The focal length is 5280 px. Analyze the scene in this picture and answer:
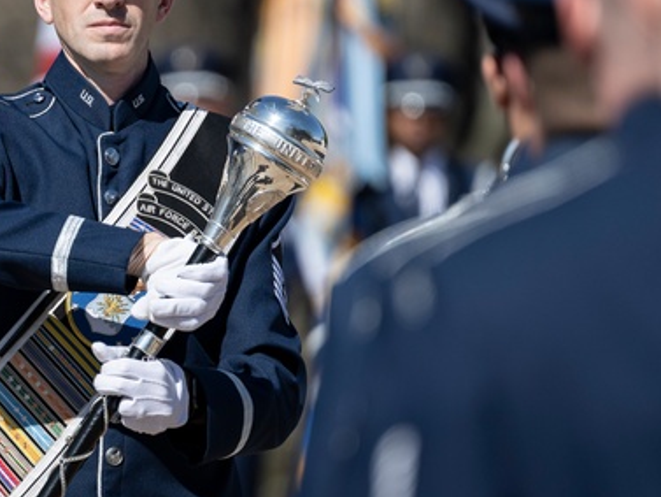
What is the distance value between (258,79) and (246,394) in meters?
14.0

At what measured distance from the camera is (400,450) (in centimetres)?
495

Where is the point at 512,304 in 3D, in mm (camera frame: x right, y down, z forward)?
(169, 52, 4909)

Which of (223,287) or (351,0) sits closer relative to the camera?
(223,287)

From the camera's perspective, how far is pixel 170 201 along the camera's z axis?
8.89 metres

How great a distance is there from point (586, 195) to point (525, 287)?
195mm

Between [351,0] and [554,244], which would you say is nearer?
[554,244]

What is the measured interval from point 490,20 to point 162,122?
2480mm

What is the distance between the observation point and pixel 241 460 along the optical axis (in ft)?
41.0

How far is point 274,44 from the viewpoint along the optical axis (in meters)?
21.1

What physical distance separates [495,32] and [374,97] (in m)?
13.5

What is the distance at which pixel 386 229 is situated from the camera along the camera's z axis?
2067 centimetres

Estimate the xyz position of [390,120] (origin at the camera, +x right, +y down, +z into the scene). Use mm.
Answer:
(249, -535, 22090)

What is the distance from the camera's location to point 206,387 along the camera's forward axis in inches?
336

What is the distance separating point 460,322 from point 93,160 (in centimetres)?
424

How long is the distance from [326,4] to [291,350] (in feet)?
39.3

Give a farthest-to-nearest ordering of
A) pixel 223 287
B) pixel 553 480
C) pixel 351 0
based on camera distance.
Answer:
pixel 351 0 → pixel 223 287 → pixel 553 480

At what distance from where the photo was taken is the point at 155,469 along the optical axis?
8.89m

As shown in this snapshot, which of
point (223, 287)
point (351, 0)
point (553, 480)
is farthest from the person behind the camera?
point (351, 0)

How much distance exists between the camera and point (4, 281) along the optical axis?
8.71 meters

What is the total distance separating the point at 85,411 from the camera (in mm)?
8538

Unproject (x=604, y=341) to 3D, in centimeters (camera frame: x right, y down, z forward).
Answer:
(25, 9, 485)
